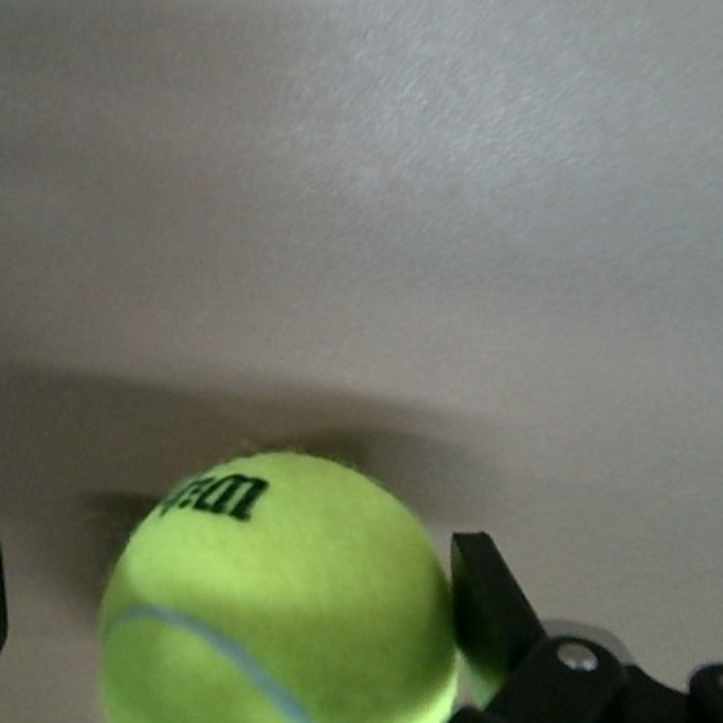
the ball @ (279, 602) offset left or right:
Right: 0.4 in.
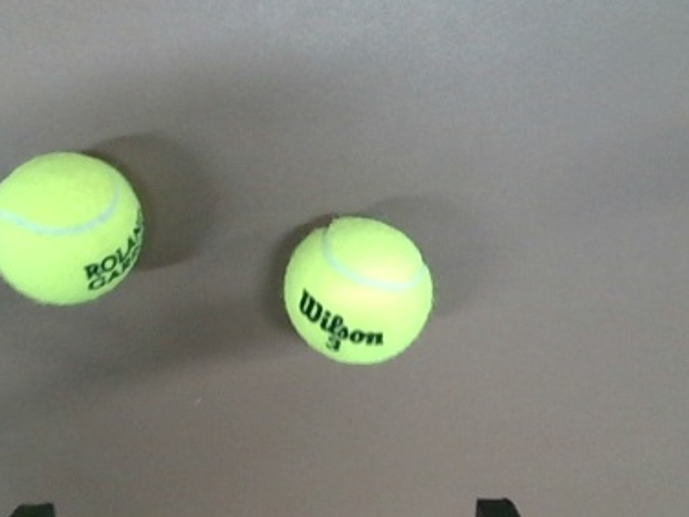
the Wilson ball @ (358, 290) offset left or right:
Right: 1.2 in.
